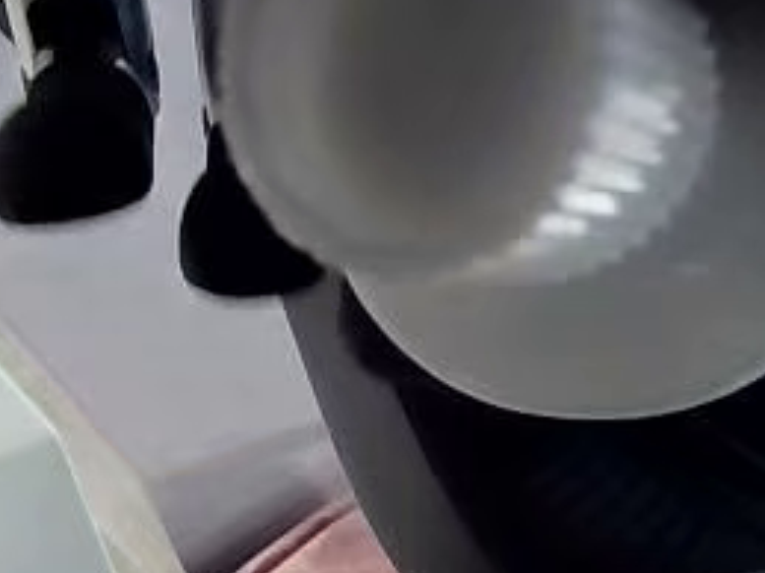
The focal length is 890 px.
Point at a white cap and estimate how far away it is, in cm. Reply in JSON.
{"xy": [503, 146], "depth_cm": 6.4}
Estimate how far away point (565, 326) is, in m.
0.081
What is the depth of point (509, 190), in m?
0.065
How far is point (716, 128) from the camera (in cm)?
7.2
